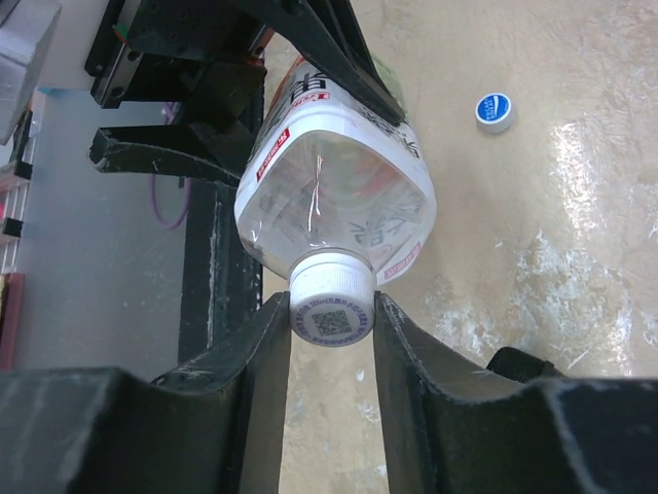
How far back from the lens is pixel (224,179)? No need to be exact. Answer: 22 cm
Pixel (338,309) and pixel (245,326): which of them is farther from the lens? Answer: pixel (338,309)
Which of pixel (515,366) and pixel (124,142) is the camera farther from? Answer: pixel (515,366)
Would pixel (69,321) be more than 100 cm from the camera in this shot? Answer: no
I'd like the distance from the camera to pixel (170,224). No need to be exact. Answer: 51 cm
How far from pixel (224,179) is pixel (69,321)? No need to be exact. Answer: 49 cm
